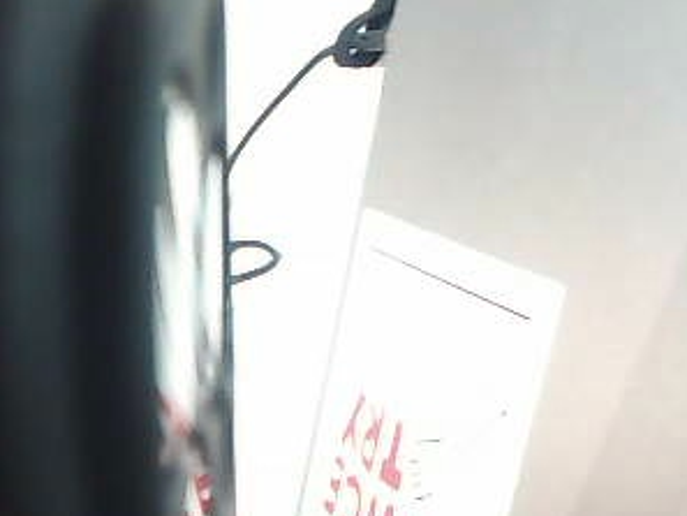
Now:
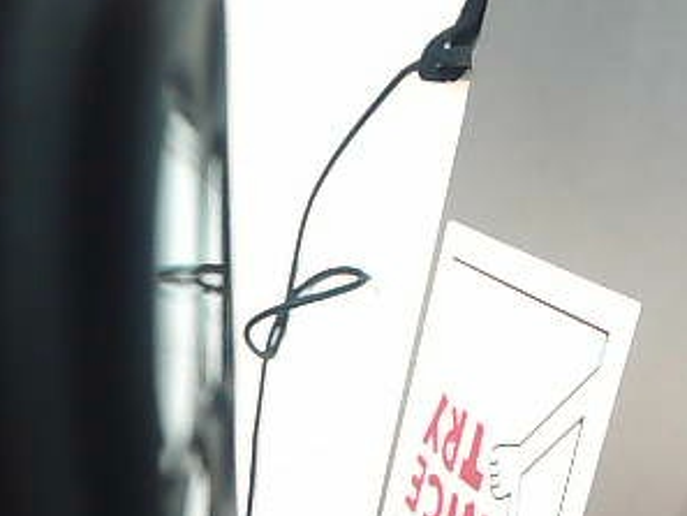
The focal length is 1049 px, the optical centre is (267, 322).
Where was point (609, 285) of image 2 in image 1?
[532, 268]
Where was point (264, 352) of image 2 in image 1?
hidden
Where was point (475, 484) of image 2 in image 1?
[395, 485]
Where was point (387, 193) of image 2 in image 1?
[304, 186]
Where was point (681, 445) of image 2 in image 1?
[609, 436]
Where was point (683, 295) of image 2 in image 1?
[608, 276]
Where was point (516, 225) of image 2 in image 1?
[434, 210]
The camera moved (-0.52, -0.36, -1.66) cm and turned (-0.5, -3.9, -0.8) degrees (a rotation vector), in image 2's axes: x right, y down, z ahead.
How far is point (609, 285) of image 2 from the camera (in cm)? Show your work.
Match in image 1: (532, 268)
Lens distortion: small
Corrected for the turn = (532, 268) rotated by (0.5, 3.9, 0.8) degrees = (610, 262)
Disparity in y = 262 − 285 = -23 px
Pixels from centre = 262 − 322 = -60 px
Depth = (focal length × move down − pixels from centre × move ahead) / disparity = (1049 × (-0.36) − (-60) × (-1.66)) / (-23) = (-377.64 − 99.6) / (-23) = -477.24 / (-23) = 20.7 cm
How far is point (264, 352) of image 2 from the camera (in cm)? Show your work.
Match in image 1: hidden, so can't triangulate
Depth ≈ 52.3 cm
